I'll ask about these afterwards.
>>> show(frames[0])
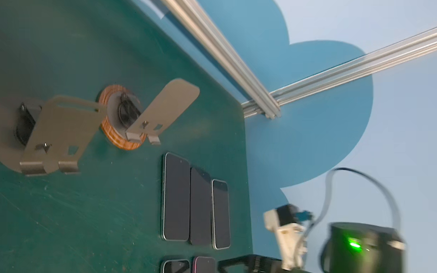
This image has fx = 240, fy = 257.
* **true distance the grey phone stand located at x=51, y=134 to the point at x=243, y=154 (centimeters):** 59.9
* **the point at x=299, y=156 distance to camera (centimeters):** 73.5
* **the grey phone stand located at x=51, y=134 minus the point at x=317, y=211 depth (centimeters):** -48.5
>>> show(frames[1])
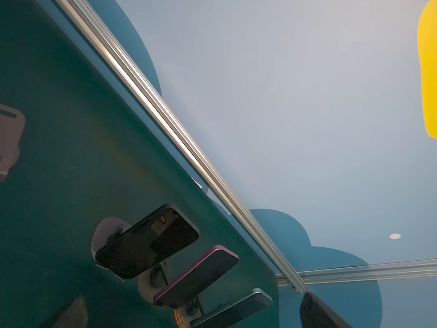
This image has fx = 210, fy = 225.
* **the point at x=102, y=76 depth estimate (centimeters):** 44.2
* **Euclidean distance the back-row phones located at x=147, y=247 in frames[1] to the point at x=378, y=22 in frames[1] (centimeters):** 45.9
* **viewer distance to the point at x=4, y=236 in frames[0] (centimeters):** 18.3
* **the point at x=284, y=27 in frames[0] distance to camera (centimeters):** 58.3
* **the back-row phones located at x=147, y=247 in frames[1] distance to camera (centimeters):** 27.4
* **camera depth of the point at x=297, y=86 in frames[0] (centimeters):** 76.7
